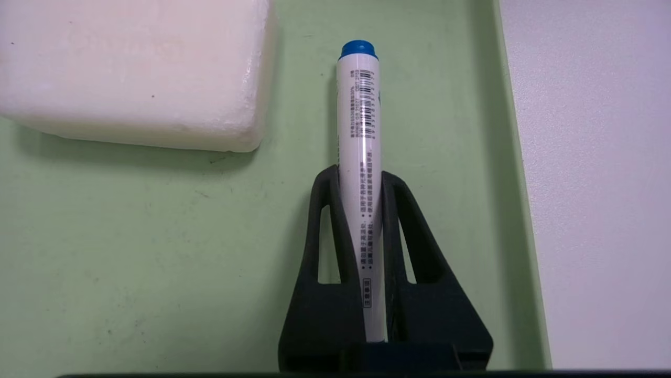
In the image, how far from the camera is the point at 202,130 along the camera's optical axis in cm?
10.5

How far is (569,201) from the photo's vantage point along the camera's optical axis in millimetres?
134

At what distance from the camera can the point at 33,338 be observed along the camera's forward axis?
0.11 metres

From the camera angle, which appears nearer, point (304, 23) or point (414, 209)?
point (414, 209)

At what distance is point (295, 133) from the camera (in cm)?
13.1

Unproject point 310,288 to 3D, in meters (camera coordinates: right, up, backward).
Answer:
(-0.006, -0.022, -0.078)

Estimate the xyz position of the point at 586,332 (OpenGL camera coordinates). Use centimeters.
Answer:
(9.5, -5.3, -12.6)

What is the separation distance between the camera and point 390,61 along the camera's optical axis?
0.14m

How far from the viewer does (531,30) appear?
14.6cm

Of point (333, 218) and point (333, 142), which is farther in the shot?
point (333, 142)

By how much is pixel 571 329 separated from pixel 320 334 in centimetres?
11.1

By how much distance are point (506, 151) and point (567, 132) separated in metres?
0.03

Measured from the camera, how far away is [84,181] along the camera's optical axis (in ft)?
0.41

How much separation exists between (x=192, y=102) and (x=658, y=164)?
0.595ft

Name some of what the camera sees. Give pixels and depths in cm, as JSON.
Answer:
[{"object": "marker", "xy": [361, 157], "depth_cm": 11.2}]

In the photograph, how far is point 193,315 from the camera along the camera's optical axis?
0.388 feet

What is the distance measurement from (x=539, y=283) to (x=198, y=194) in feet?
0.43
